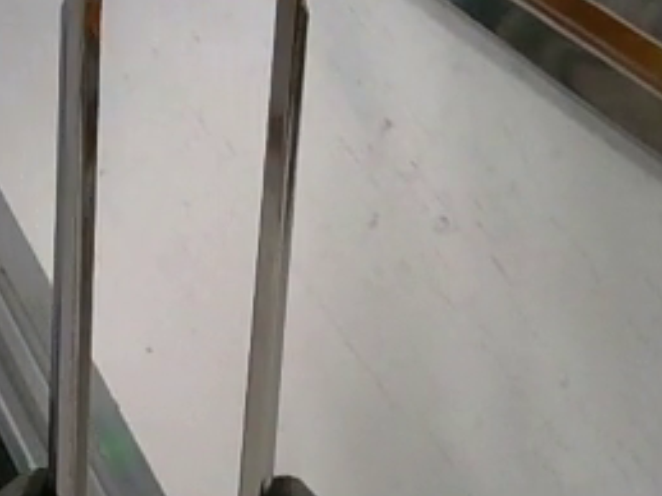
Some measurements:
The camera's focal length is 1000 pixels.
Prompt: What's the depth to the spot at (622, 180)?
a: 3.1 inches
b: 18.5 inches
c: 10.2 inches
d: 5.6 inches
Response: c

Prompt: I want to know how far the spot at (154, 438) is from the camera.
a: 6.4 inches
b: 13.3 inches
c: 57.4 inches
d: 27.7 inches
Response: b

Prompt: Answer this for the image: the spot at (259, 139) closer to the camera than the spot at (645, 451)?
a: Yes
b: No
Response: b

